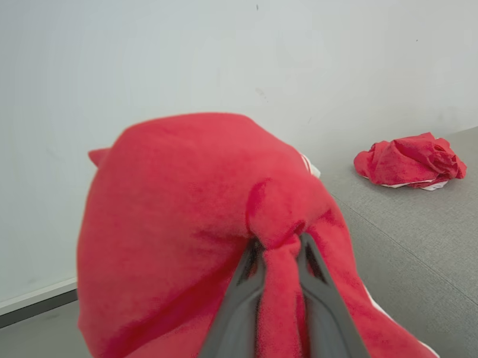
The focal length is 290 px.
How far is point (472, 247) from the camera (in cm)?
44.6
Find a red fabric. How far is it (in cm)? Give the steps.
Location: (414, 159)
Opposite edges: (404, 137), (414, 187)
Size in the image = √((414 - 404)² + (187 - 137)²) = 51 px
True size ≈ 8.9 cm
Distance from the camera = focal length × true size / size in the image = 290 × 8.9 / 51 = 50.6 cm
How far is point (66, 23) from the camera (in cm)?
41.4
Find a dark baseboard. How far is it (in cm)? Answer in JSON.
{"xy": [25, 313], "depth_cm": 63.3}
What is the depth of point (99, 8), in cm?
42.6
